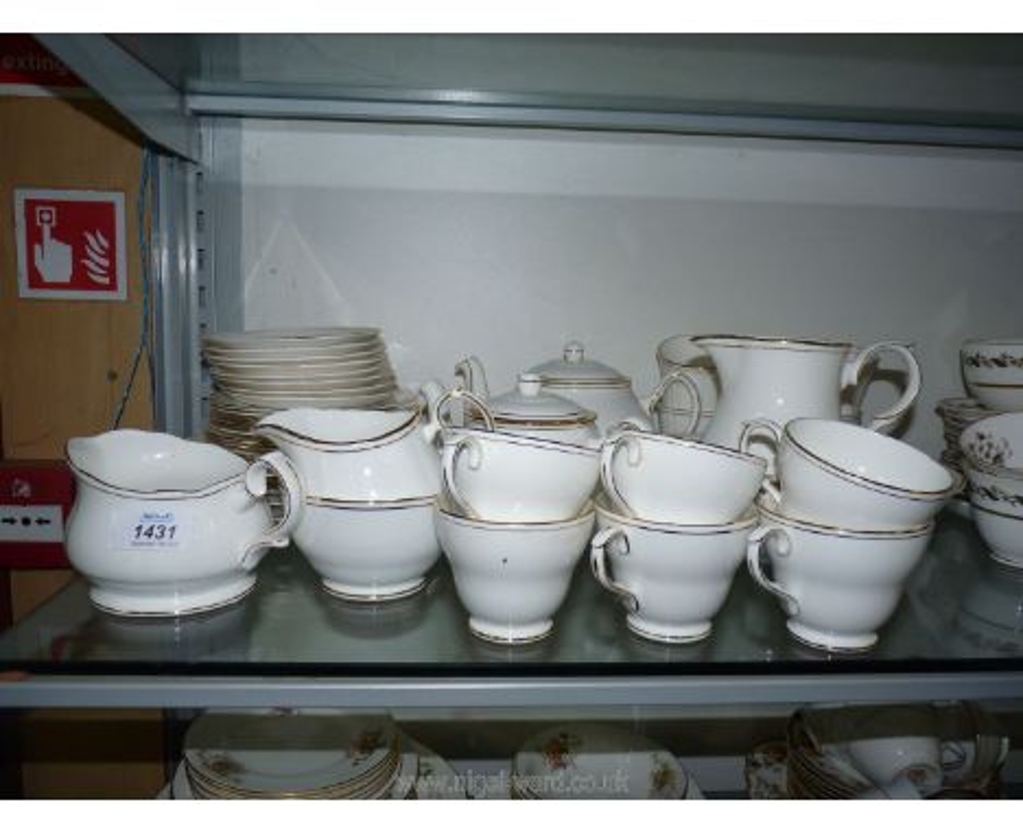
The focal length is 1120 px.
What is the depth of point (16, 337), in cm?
94.3
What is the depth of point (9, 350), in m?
0.944
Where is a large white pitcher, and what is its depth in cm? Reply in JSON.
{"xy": [794, 381], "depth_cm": 75.0}
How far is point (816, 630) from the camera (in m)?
0.676
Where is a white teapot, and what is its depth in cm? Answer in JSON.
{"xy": [591, 387], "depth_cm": 79.3}
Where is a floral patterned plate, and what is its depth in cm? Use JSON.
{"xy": [291, 753], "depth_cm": 78.8}
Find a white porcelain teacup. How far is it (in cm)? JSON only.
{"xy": [853, 475], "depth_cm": 64.8}
